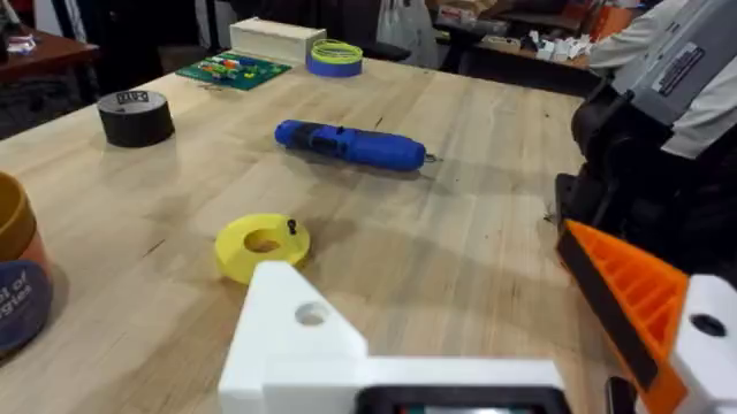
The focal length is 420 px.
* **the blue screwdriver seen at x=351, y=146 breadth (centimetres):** 4
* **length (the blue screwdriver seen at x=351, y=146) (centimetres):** 21
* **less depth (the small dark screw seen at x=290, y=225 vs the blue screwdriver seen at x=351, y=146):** small dark screw
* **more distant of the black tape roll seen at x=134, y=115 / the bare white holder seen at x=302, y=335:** black tape roll
